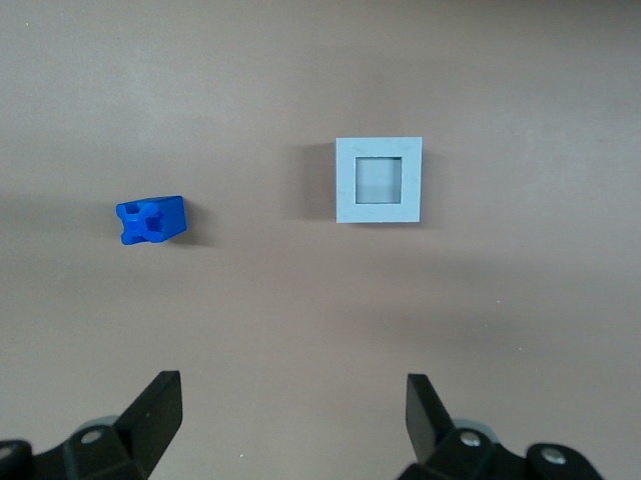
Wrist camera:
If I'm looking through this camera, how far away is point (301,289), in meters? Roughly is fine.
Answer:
0.51 meters
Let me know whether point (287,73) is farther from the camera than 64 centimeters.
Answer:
no
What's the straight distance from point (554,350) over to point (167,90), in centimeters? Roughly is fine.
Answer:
61 centimeters
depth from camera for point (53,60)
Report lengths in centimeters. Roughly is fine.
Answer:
45 centimeters
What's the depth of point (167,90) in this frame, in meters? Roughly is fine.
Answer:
0.46 meters
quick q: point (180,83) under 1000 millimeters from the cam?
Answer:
yes
